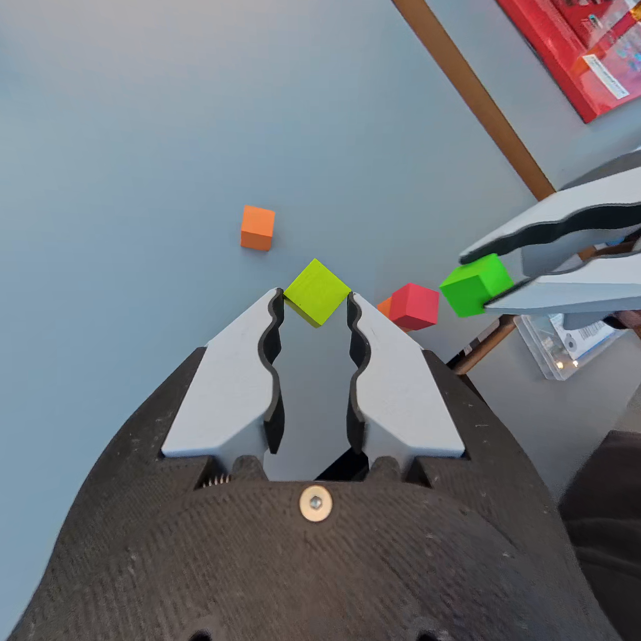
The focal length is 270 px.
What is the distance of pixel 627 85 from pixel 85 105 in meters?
0.82

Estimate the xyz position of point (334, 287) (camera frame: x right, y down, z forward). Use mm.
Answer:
(7, -17, 140)

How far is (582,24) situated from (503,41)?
0.24 metres

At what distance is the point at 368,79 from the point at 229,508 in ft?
1.51

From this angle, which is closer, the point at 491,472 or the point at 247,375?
the point at 491,472

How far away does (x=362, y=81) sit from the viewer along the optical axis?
1.119 ft

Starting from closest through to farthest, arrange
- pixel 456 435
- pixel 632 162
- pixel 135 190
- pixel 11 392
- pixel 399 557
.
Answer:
pixel 399 557 < pixel 456 435 < pixel 632 162 < pixel 11 392 < pixel 135 190

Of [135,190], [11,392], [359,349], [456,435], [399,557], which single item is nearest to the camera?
[399,557]

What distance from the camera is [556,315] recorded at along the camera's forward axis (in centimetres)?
30.5

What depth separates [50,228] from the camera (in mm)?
206

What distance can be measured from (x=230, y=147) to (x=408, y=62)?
0.30 m

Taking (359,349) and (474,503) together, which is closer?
(474,503)

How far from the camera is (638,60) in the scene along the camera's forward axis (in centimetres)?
52.6

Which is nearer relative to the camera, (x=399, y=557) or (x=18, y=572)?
(x=399, y=557)

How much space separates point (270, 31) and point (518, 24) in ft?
1.38

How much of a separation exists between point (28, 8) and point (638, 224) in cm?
50.1

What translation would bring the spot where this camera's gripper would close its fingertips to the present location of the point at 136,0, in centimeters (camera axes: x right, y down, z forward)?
(-18.9, -31.5, 12.4)

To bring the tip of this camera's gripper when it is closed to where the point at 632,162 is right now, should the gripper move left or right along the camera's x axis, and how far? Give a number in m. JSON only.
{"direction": "right", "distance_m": 0.172}

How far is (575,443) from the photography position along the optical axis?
29.2 cm

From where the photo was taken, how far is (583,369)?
1.055 feet

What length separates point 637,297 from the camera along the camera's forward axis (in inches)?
4.74

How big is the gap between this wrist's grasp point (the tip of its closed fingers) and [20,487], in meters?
0.22

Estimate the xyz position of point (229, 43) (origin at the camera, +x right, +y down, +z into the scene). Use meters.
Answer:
(-0.100, -0.305, 0.297)

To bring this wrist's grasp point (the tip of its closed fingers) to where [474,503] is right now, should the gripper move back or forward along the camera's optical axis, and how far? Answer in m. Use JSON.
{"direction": "back", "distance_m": 0.099}

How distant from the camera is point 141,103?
251mm

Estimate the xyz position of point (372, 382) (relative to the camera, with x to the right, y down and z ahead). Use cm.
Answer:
(1.6, 1.9, 8.1)

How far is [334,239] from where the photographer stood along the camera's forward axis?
273 mm
